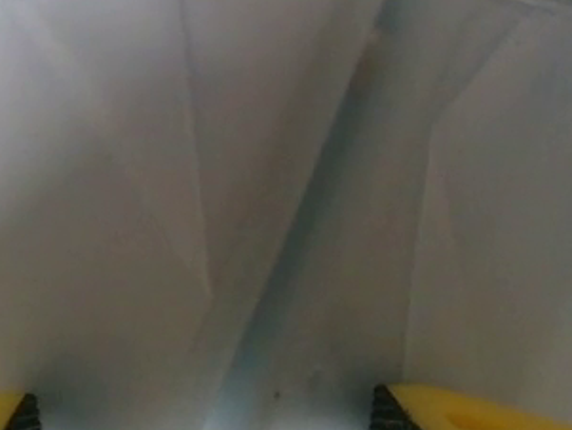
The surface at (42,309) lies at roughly 0.091 m from the camera.
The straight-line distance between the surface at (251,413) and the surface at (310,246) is 0.025 m.
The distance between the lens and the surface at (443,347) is 0.096 m.
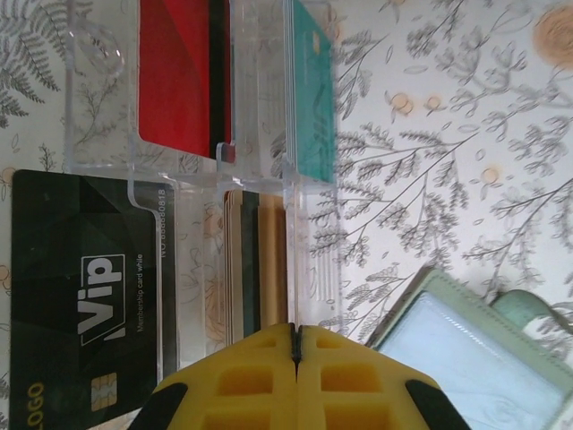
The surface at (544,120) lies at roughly 0.206 m from the camera.
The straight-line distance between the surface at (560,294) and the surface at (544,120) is 0.103 m.
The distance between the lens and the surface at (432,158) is 0.208 m.
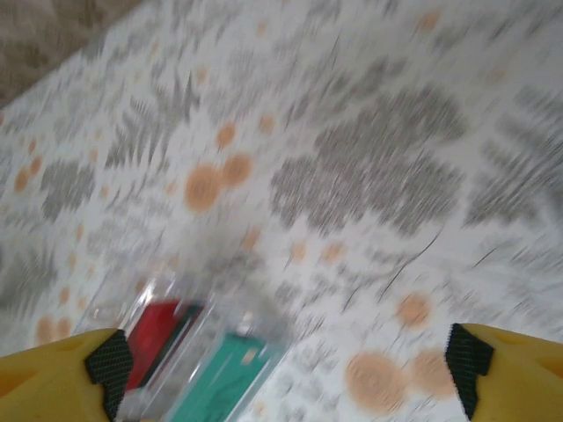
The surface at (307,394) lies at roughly 0.248 m from the camera.
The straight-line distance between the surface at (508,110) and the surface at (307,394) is 0.236 m.
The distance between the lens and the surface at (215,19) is 0.359 m.
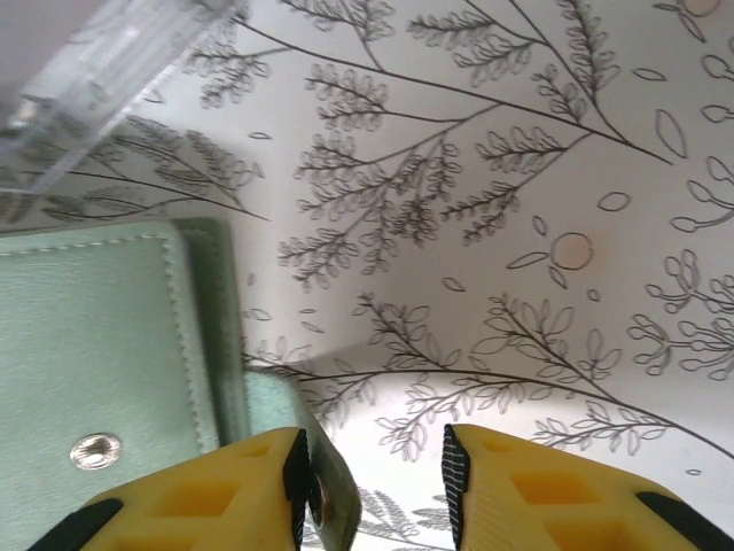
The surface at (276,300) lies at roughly 0.116 m from the camera.
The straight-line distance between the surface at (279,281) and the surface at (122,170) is 0.049 m.
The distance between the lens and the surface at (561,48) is 0.093 m.
